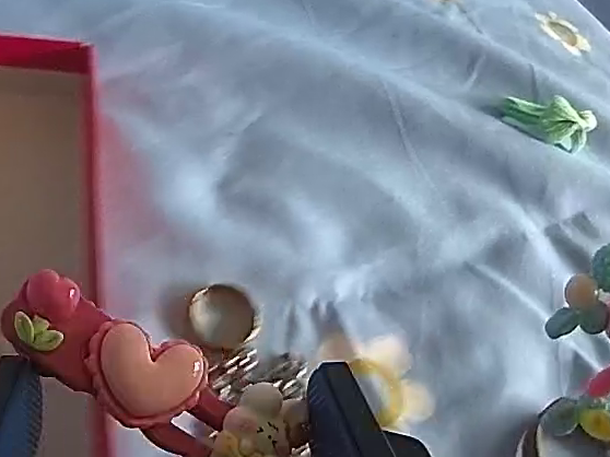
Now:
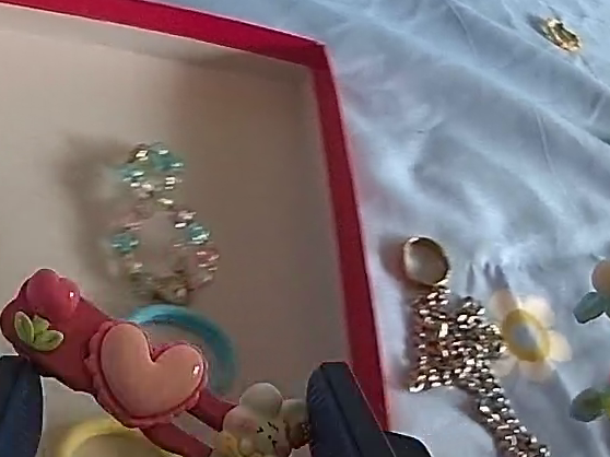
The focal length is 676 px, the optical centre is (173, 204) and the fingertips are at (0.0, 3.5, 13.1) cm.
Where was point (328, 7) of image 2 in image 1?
out of view
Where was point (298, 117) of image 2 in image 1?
[68, 139]
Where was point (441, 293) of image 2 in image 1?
[245, 355]
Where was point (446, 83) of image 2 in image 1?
[267, 66]
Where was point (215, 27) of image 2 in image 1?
out of view
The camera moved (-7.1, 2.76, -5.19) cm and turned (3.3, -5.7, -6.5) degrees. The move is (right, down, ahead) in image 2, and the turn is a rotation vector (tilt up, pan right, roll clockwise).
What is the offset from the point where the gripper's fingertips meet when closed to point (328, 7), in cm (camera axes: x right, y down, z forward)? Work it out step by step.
Same point in image 1: out of view, so can't triangulate
Estimated depth ≈ 34.4 cm
Right of the camera ≈ 8.3 cm
Down from the camera ≈ -10.6 cm
Offset = (right, down, depth) - fingertips = (8.3, -10.6, 34.4) - (0.0, 3.5, 13.1) = (8.3, -14.1, 21.3) cm
If I closed now, would that point be between the fingertips? no
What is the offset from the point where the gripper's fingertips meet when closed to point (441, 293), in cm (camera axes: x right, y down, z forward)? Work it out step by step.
Same point in image 1: (245, 355)
Lens distortion: too large to triangulate
Estimated depth ≈ 25.5 cm
Right of the camera ≈ 10.8 cm
Down from the camera ≈ 3.6 cm
Offset = (right, down, depth) - fingertips = (10.8, 3.6, 25.5) - (0.0, 3.5, 13.1) = (10.8, 0.1, 12.4) cm
If I closed now, would that point be between the fingertips? no
